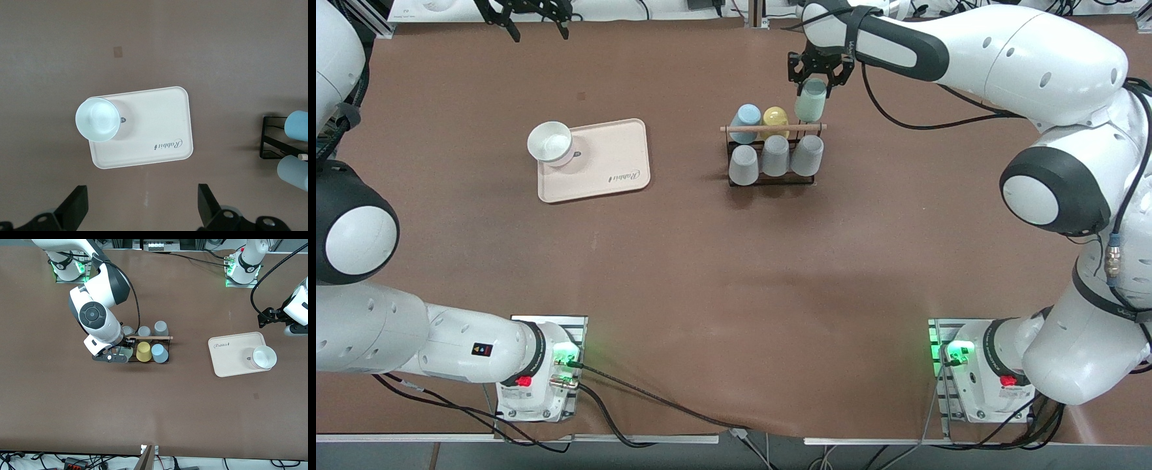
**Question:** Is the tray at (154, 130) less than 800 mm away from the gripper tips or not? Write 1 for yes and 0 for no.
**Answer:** 1

